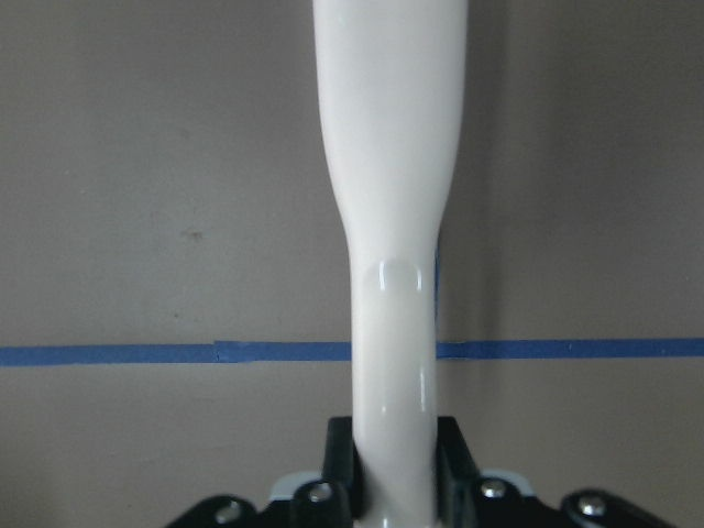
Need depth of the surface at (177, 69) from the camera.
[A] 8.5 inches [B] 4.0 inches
[A] 8.5 inches
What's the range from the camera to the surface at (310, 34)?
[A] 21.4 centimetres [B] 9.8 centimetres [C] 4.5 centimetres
[A] 21.4 centimetres
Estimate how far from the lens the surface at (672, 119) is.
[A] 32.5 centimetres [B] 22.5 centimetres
[B] 22.5 centimetres
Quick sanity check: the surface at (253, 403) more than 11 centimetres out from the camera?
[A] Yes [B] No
[A] Yes
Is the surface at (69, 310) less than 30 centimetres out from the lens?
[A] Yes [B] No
[A] Yes
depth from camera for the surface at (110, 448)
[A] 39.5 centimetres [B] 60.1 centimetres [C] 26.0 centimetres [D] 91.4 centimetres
[C] 26.0 centimetres
